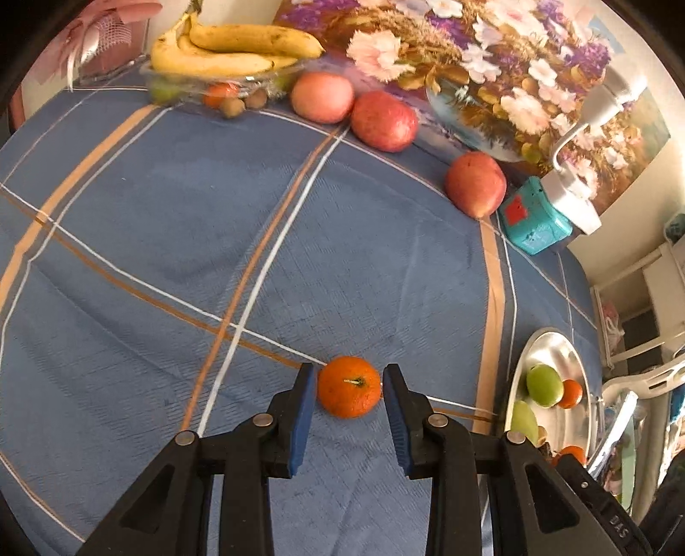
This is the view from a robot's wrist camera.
front-most of the surface at (317, 312), the surface at (203, 455) = The surface at (203, 455)
estimated depth of the surface at (376, 356) = 17.5 cm
the surface at (359, 223) depth value = 21.0 cm
the surface at (332, 424) camera range = 14.8 cm
the surface at (480, 326) range from camera = 21.8 cm
sensor-to-surface at (188, 295) distance = 14.2 cm
direct distance the surface at (203, 455)–the surface at (480, 326) = 23.0 cm
